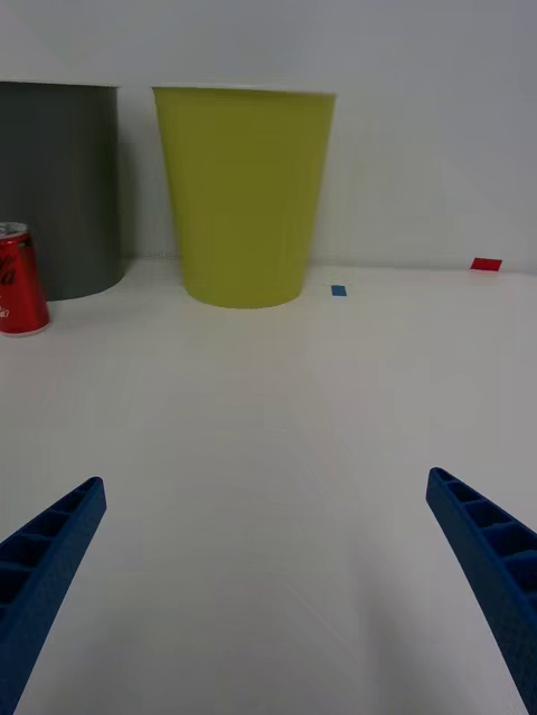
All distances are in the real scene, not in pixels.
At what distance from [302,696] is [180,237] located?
457 millimetres

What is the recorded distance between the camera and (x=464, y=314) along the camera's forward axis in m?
0.54

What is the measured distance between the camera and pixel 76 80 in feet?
1.82

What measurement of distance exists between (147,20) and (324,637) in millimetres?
644

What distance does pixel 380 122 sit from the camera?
1.864 ft

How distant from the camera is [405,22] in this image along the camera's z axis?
0.51 m

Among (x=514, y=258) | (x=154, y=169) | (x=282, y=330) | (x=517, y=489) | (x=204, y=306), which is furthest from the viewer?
(x=514, y=258)

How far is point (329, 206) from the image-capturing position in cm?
63.1

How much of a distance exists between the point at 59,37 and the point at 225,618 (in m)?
0.65

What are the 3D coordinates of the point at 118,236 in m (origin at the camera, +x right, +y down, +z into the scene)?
(-0.193, -0.158, 0.565)

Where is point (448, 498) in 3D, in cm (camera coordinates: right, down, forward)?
(5.6, 4.3, 13.4)

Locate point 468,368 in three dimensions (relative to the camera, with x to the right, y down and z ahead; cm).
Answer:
(19.6, 0.9, 42.7)

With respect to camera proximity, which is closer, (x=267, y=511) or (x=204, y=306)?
(x=267, y=511)

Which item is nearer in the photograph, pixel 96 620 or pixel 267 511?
pixel 96 620

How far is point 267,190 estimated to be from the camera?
44.7 centimetres

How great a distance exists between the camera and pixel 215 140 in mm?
415

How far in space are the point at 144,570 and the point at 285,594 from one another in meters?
0.08

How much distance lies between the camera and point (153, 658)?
0.652ft

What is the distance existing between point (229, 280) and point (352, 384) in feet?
0.66

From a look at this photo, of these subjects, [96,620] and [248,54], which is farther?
[248,54]

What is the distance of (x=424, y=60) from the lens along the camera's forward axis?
530 millimetres

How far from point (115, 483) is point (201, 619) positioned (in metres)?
0.11

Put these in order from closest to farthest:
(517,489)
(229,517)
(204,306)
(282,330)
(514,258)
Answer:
(229,517)
(517,489)
(282,330)
(204,306)
(514,258)
